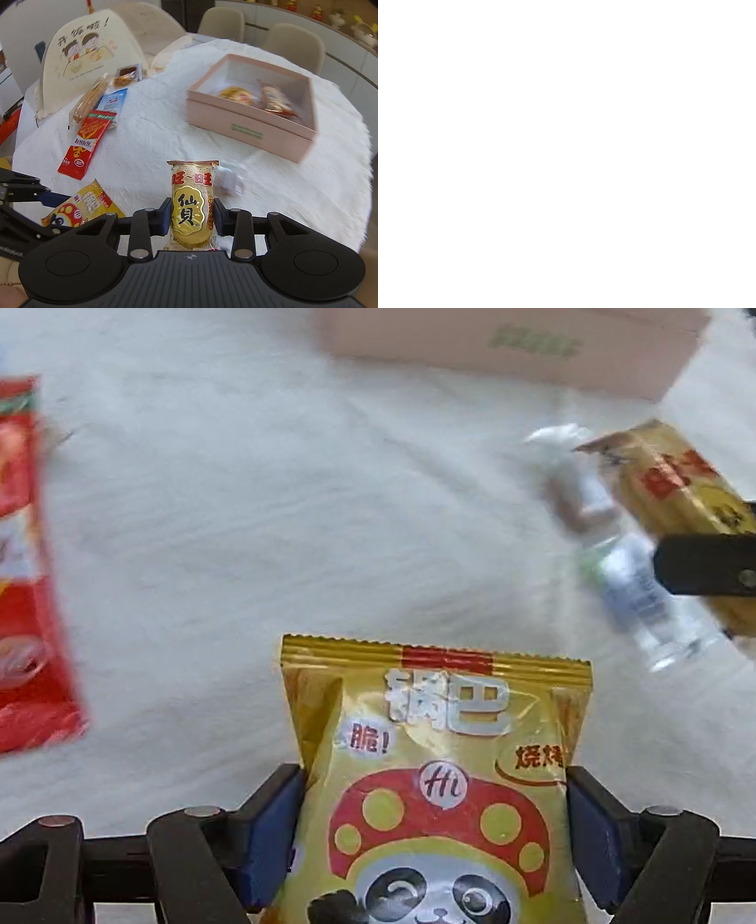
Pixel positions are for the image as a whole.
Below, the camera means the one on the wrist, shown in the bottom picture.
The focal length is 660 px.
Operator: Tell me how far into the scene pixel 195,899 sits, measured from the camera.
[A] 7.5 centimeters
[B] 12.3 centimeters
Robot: A
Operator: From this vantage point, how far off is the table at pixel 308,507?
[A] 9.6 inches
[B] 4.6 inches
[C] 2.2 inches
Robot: A
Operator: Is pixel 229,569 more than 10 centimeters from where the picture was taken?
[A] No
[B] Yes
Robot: B
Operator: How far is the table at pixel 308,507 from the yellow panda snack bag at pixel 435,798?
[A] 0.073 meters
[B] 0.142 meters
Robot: B
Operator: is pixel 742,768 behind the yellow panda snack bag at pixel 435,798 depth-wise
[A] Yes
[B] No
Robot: A
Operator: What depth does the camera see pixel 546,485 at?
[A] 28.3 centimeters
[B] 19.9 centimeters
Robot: A
